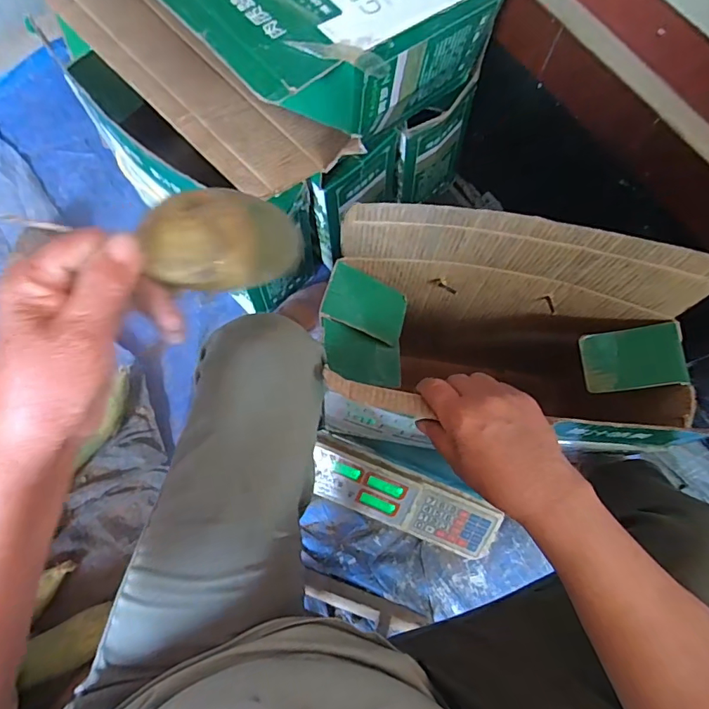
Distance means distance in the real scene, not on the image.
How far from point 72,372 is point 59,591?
66.5cm

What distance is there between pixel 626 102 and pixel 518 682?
59.8cm

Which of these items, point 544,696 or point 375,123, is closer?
point 544,696

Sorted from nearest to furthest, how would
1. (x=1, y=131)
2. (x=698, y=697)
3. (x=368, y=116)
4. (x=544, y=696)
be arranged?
(x=698, y=697), (x=544, y=696), (x=368, y=116), (x=1, y=131)

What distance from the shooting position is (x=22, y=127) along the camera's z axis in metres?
0.928

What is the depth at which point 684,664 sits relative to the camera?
292 mm

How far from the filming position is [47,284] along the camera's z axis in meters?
0.221

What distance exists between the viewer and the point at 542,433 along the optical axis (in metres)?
0.351

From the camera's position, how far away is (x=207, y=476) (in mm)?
362

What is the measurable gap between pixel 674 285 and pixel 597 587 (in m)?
0.289

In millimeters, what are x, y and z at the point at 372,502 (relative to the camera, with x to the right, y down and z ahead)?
(28, 233, 742)

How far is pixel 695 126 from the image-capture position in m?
0.513

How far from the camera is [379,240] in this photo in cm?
47.5

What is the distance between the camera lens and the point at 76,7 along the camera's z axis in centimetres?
53.5

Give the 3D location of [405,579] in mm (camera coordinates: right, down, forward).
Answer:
(80, 355, 739)

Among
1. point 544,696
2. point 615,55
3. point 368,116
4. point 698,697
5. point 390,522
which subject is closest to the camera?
point 698,697

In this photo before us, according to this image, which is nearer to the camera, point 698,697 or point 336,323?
point 698,697

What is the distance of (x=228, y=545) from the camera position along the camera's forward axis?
14.14 inches

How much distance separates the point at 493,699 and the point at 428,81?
606 mm

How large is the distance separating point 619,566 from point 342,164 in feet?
1.768

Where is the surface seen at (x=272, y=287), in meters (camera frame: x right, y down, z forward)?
(-0.135, -0.108, 0.795)

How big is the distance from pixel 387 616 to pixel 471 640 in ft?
1.034

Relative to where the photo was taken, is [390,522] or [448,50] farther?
[390,522]
